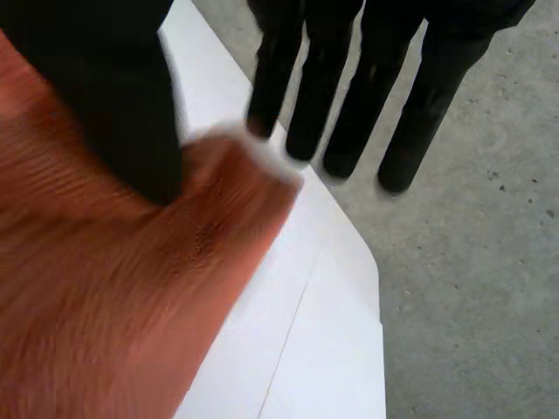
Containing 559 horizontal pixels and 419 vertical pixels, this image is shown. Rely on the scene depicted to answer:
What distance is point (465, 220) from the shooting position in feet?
1.681

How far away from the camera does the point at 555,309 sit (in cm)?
51.8

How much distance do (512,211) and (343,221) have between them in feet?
0.789

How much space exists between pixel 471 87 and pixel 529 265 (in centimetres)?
27.9

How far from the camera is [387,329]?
1.992 ft

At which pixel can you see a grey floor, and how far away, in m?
[471,262], 0.530 m

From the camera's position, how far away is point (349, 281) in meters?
0.393

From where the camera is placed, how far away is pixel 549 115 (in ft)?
1.453

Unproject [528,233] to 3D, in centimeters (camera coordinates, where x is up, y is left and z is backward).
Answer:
(-3.9, -36.6, -49.4)

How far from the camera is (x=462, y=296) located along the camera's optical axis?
55.1 cm

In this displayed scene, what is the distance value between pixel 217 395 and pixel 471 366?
0.589 meters

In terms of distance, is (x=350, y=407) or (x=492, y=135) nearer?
(x=350, y=407)

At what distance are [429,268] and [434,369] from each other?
20.2 centimetres

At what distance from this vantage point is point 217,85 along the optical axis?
0.397 m

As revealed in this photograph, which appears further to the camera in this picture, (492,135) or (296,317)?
(492,135)

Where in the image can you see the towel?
(105, 288)

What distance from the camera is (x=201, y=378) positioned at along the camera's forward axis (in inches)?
6.21

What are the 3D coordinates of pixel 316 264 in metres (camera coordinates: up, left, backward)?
(-0.057, -0.040, -0.344)
